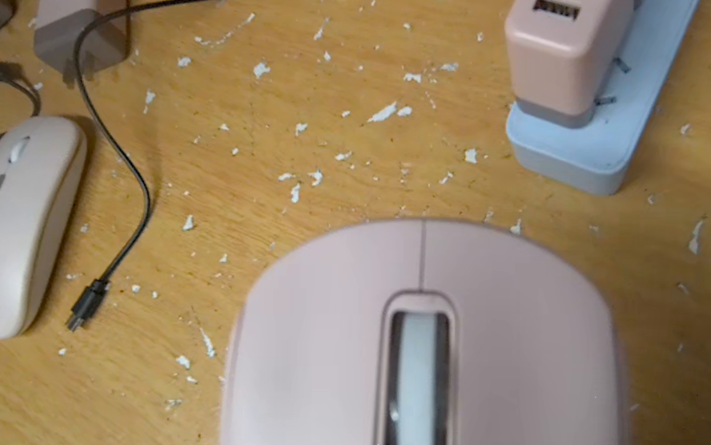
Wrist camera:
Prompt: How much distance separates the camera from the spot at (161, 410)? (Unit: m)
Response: 0.244 m.

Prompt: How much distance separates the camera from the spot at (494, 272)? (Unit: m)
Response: 0.074 m.

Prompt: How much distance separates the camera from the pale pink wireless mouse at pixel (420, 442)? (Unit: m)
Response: 0.065 m.

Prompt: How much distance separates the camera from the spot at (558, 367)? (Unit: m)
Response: 0.067 m.

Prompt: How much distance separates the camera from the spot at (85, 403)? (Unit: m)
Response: 0.261 m.

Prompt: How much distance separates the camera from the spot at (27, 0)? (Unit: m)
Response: 0.366 m.

